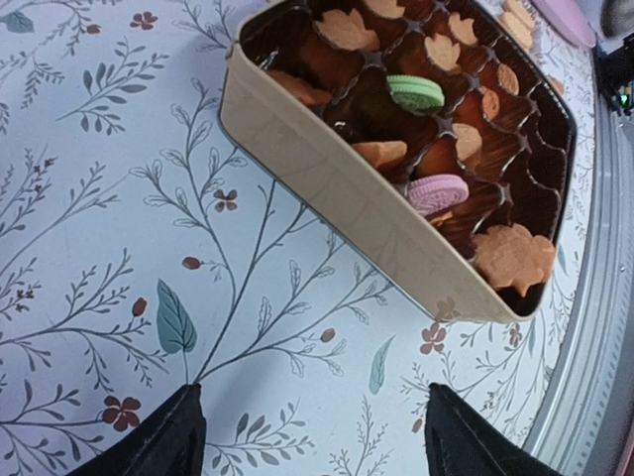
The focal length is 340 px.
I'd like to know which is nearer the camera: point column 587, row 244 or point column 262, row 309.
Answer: Point column 262, row 309
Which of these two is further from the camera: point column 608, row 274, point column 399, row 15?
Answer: Point column 608, row 274
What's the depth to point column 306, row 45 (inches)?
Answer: 5.6 inches
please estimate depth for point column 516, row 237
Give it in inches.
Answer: 5.6 inches
